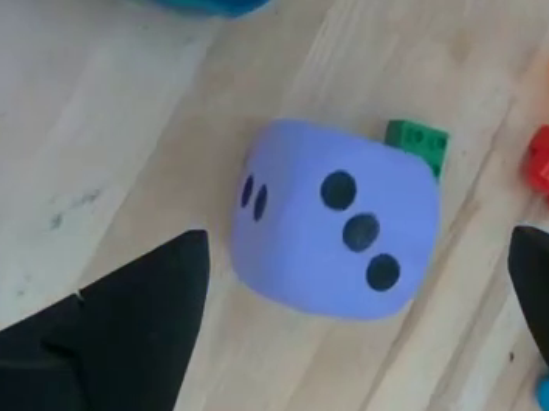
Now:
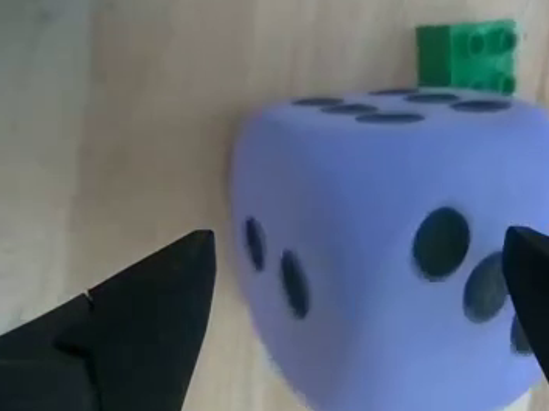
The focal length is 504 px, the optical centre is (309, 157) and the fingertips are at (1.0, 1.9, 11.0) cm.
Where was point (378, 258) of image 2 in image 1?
[303, 184]
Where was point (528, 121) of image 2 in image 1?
[416, 166]
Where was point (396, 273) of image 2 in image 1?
[310, 196]
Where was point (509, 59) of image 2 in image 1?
[440, 156]
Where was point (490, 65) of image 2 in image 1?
[426, 153]
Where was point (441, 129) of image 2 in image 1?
[361, 143]
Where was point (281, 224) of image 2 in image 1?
[264, 171]
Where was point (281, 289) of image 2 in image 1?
[252, 209]
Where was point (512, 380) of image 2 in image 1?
[364, 302]
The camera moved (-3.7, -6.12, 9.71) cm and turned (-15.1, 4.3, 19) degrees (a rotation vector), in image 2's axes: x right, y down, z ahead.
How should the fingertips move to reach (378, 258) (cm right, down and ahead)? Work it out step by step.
Same point in image 1: (303, 184)
Lens distortion: small
Without the rotation = (303, 184) rotated by (15.1, -4.3, -19) degrees = (252, 59)
Disparity in y = 59 - 258 = -199 px
Pixels from centre = 59 - 157 = -98 px
Depth = (focal length * move down - pixels from centre * move ahead) / disparity = (504 * (-6.12) - (-98) * 9.71) / (-199) = (-3084.48 - (-951.58)) / (-199) = -2132.9 / (-199) = 10.7 cm
Right of the camera = (x - centre x) * depth / focal length = (378 - 309) * 10.7 / 504 = 1.5 cm
Down from the camera = (y - centre y) * depth / focal length = (258 - 157) * 10.7 / 504 = 2.1 cm
From the fingertips = (right, down, depth) - fingertips = (1.5, 2.1, 10.7) - (1.0, 1.9, 11.0) = (0.5, 0.2, -0.3) cm
Between the fingers? yes
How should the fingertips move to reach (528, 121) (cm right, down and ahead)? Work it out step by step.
Same point in image 1: (416, 166)
Lens distortion: small
Without the rotation = (416, 166) rotated by (15.1, -4.3, -19) degrees = (356, 3)
Disparity in x = 356 - 528 = -172 px
Pixels from centre = 356 - 309 = 47 px
Depth = (focal length * move right - pixels from centre * move ahead) / disparity = (504 * (-3.7) - 47 * 9.71) / (-172) = (-1864.8 - 456.37) / (-172) = -2321.17 / (-172) = 13.5 cm
Right of the camera = (x - centre x) * depth / focal length = (528 - 309) * 13.5 / 504 = 5.9 cm
Down from the camera = (y - centre y) * depth / focal length = (121 - 157) * 13.5 / 504 = -1.0 cm
From the fingertips = (right, down, depth) - fingertips = (5.9, -1.0, 13.5) - (1.0, 1.9, 11.0) = (4.9, -2.9, 2.5) cm
Between the fingers? no
